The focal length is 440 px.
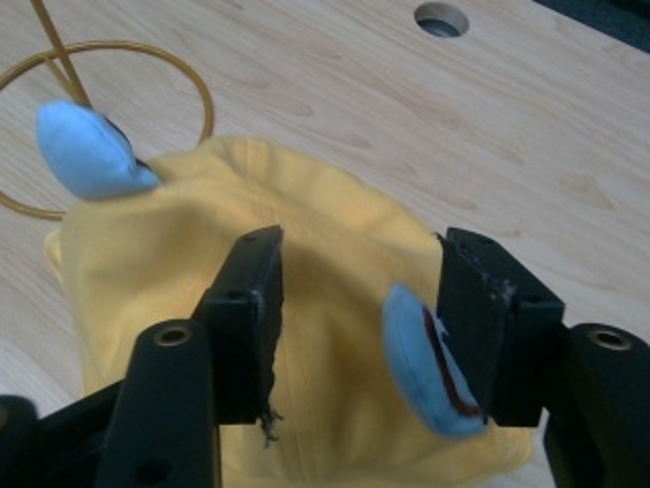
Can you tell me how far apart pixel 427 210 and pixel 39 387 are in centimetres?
24.3

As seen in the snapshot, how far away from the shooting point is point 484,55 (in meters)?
0.371

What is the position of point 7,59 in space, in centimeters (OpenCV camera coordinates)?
(-23.5, -13.6, 32.0)

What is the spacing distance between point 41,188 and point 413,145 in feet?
0.813

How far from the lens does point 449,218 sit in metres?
0.291

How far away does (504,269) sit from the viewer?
8.3 cm

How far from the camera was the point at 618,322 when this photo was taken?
0.268 m

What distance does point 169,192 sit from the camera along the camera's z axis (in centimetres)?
12.2

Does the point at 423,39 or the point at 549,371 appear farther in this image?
the point at 423,39

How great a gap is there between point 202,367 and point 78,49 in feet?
1.174

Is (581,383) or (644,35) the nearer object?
(581,383)

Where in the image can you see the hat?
(183, 234)

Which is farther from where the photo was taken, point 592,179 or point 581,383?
point 592,179

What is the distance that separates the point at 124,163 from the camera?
124 mm

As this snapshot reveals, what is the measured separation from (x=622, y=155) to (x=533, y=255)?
0.415 ft

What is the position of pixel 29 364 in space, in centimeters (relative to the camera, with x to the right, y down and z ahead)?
(-15.3, 6.2, 22.4)

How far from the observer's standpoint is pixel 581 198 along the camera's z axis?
0.310 m

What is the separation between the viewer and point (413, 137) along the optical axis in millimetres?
321
